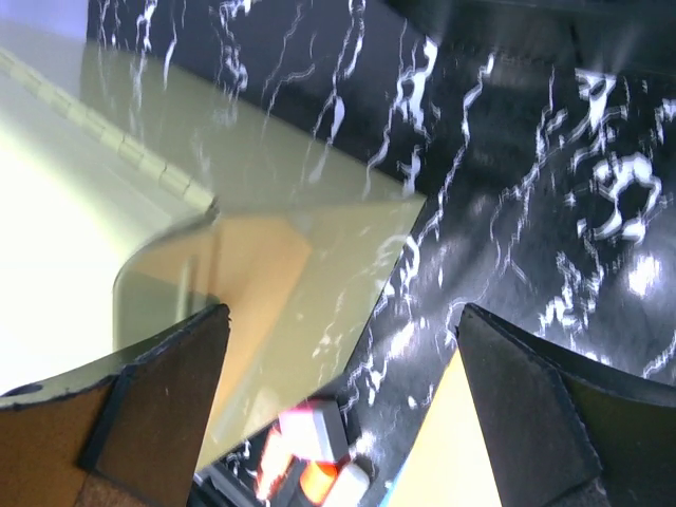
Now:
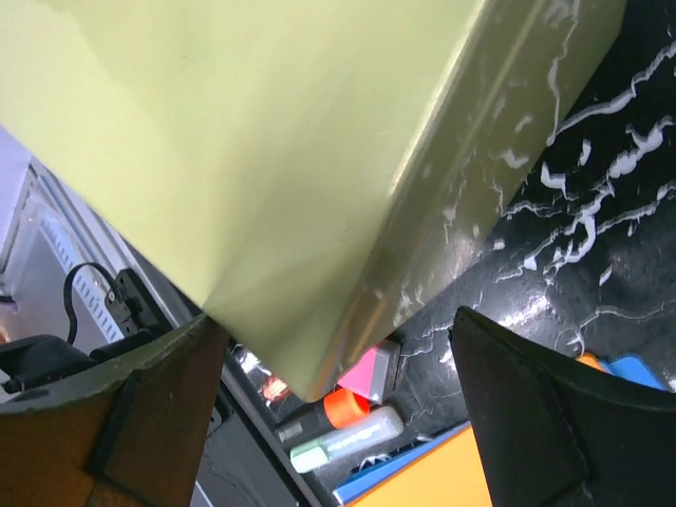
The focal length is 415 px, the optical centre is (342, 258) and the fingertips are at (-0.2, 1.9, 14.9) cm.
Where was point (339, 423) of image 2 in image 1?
[319, 499]
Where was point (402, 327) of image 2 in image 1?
[331, 384]
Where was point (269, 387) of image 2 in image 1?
[259, 486]
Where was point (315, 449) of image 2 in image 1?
out of view
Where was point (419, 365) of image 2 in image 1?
[357, 415]
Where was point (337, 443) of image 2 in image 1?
out of view
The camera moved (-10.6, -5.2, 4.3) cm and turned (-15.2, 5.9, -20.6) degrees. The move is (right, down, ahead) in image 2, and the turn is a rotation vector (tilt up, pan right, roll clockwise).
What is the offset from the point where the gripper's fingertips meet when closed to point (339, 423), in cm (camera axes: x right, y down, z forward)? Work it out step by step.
Match in image 1: (319, 499)
Lens distortion: small
With the camera's turn undone = (319, 499) rotated by (15.2, -5.9, 20.6) degrees = (223, 346)
Disparity in x = 223 - 339 = -116 px
Pixels from centre = 223 - 342 = -119 px
Depth = (focal length * move right - pixels from centre * move ahead) / disparity = (415 * (-10.6) - (-119) * 4.3) / (-116) = (-4399 - (-511.7)) / (-116) = -3887.3 / (-116) = 33.5 cm
Right of the camera = (x - centre x) * depth / focal length = (339 - 342) * 33.5 / 415 = -0.2 cm
Down from the camera = (y - centre y) * depth / focal length = (423 - 258) * 33.5 / 415 = 13.3 cm
Offset = (right, down, depth) - fingertips = (-0.2, 13.3, 33.5) - (-0.2, 1.9, 14.9) = (0.0, 11.4, 18.6) cm
Is that point where the fingertips would close? no
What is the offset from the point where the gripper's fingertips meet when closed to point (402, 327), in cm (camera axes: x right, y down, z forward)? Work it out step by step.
Match in image 1: (331, 384)
Lens distortion: small
With the camera's turn undone = (331, 384) rotated by (15.2, -5.9, 20.6) degrees = (267, 254)
Disparity in x = 267 - 402 = -135 px
Pixels from centre = 267 - 342 = -75 px
Depth = (focal length * move right - pixels from centre * move ahead) / disparity = (415 * (-10.6) - (-75) * 4.3) / (-135) = (-4399 - (-322.5)) / (-135) = -4076.5 / (-135) = 30.2 cm
Right of the camera = (x - centre x) * depth / focal length = (402 - 342) * 30.2 / 415 = 4.4 cm
Down from the camera = (y - centre y) * depth / focal length = (327 - 258) * 30.2 / 415 = 5.0 cm
Offset = (right, down, depth) - fingertips = (4.4, 5.0, 30.2) - (-0.2, 1.9, 14.9) = (4.6, 3.1, 15.3) cm
Is that point where the fingertips would close? no
